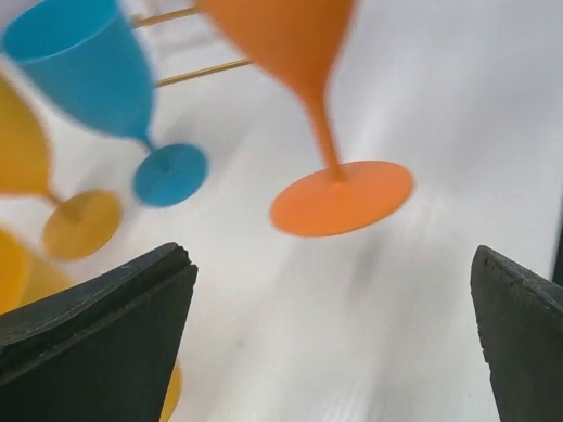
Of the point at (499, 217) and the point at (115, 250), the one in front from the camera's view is the point at (499, 217).
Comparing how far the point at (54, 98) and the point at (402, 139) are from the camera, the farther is the point at (402, 139).
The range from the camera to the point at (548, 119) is 38.5 centimetres.
